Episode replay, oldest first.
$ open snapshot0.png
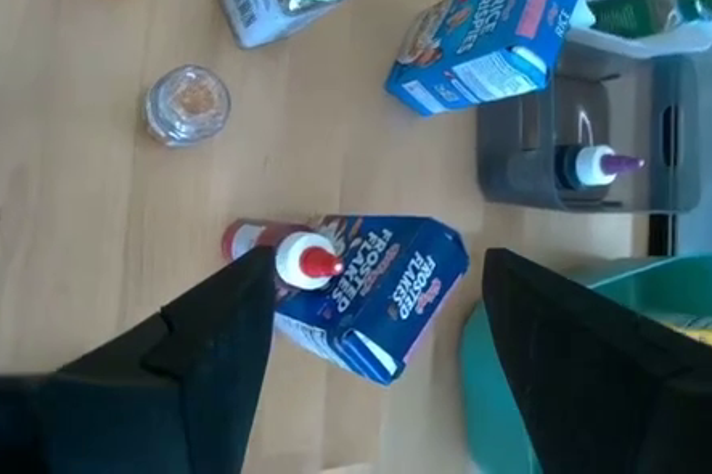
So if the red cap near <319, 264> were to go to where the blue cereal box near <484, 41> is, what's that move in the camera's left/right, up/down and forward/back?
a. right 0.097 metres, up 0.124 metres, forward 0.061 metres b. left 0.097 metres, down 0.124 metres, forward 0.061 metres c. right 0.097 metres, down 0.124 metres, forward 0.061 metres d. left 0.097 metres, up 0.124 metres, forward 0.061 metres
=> a. right 0.097 metres, up 0.124 metres, forward 0.061 metres
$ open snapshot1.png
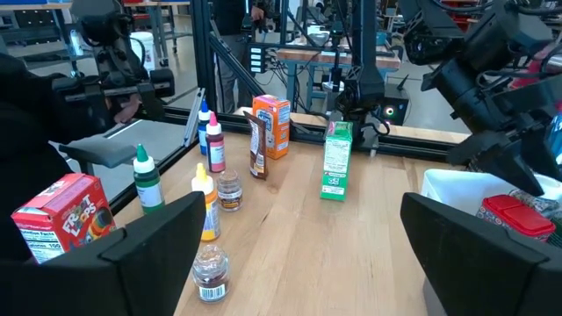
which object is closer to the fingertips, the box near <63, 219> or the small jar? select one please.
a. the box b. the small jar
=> a. the box
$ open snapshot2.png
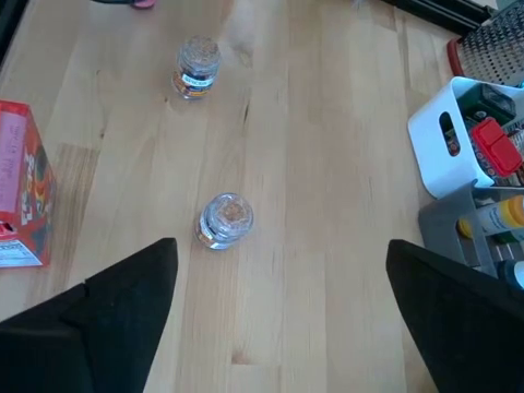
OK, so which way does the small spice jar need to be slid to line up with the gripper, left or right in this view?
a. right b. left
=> a. right
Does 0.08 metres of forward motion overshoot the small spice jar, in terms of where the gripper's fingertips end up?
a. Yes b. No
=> b. No
